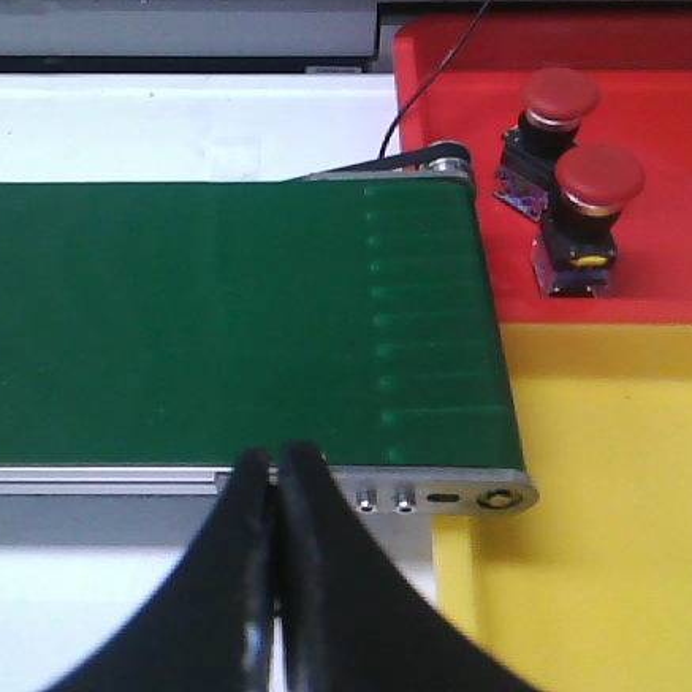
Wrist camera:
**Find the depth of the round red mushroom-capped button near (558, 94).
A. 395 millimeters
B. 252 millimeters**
A

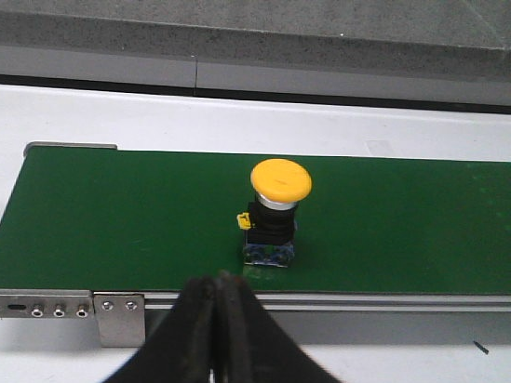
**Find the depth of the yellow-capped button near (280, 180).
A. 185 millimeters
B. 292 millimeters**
B

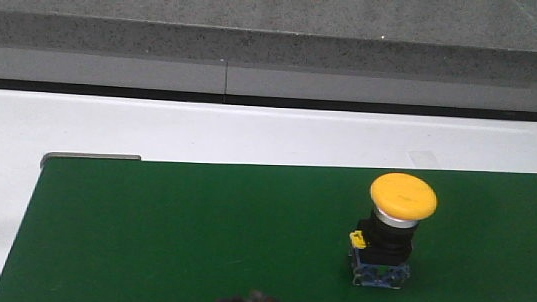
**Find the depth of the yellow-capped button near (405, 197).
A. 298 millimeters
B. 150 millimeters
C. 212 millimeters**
A

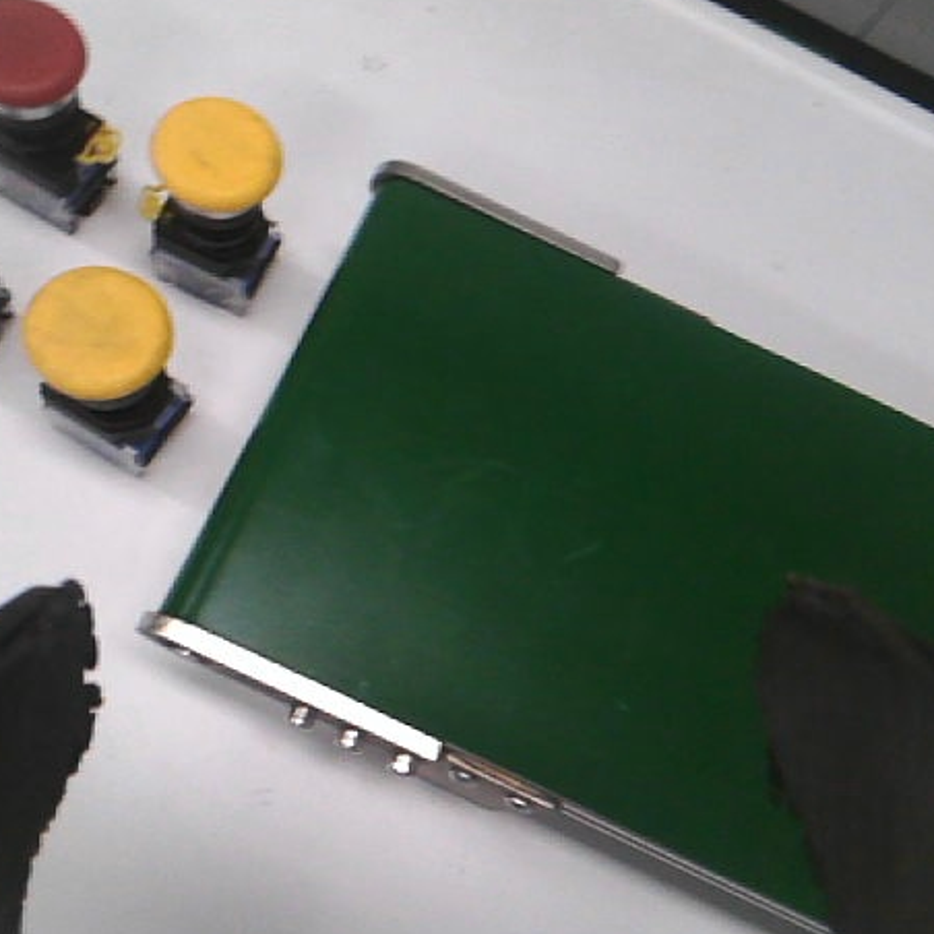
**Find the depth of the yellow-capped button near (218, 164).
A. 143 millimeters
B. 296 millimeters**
B

